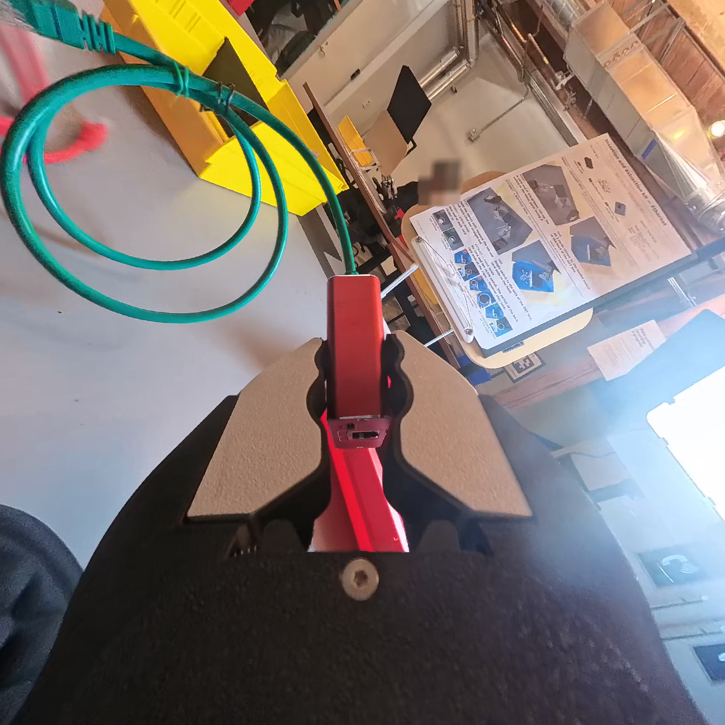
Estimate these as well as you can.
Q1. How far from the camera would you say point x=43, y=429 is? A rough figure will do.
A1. 0.14 meters

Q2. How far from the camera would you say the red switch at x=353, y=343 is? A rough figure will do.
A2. 0.12 meters

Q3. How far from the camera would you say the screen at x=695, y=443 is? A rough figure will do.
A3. 0.51 meters

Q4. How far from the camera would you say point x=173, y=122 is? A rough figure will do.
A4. 0.32 meters

